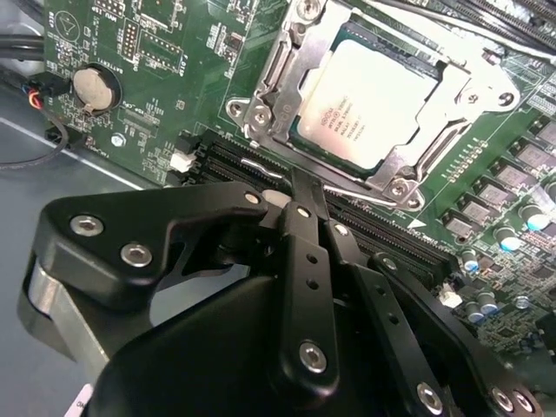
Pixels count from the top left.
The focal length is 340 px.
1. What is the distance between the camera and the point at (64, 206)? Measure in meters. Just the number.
0.07
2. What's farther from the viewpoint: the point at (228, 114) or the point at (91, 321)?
point at (228, 114)
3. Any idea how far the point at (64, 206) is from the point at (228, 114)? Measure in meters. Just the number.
0.10
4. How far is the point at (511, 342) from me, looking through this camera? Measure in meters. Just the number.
0.20
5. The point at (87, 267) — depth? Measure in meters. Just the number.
0.06
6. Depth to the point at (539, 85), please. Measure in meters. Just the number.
0.13
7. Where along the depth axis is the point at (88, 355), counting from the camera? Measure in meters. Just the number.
0.06
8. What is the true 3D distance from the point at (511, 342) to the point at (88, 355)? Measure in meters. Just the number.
0.23
